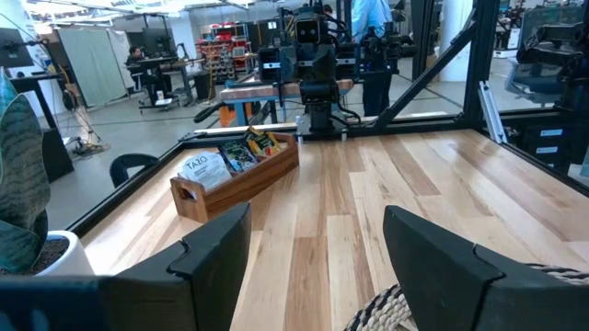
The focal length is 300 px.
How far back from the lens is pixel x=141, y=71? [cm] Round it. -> 426 centimetres.
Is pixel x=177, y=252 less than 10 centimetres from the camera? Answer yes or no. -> Yes.
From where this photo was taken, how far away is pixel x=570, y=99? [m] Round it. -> 0.70 metres.
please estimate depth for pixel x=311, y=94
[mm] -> 696 millimetres.
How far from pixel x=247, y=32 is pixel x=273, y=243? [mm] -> 4353 millimetres.
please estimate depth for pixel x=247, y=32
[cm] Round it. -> 418 centimetres.
